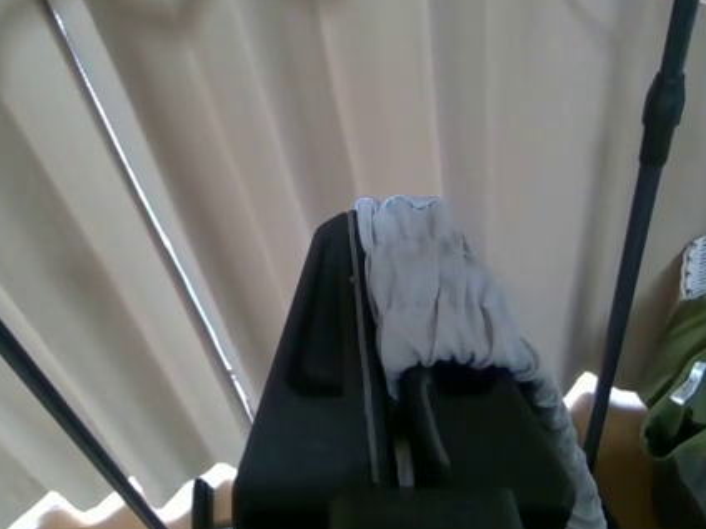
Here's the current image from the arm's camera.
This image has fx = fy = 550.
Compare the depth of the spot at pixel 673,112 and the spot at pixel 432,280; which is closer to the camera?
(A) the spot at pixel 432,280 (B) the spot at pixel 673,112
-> A
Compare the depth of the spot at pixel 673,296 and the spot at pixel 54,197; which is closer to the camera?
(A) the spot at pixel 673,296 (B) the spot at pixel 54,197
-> B
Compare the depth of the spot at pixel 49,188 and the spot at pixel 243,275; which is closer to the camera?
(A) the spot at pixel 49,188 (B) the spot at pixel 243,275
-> A
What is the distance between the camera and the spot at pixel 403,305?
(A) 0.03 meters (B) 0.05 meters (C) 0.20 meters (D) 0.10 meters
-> D
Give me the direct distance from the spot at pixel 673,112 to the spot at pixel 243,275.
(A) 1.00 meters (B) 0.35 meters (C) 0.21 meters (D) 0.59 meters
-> D
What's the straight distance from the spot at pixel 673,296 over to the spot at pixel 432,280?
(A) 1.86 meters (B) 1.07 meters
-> B
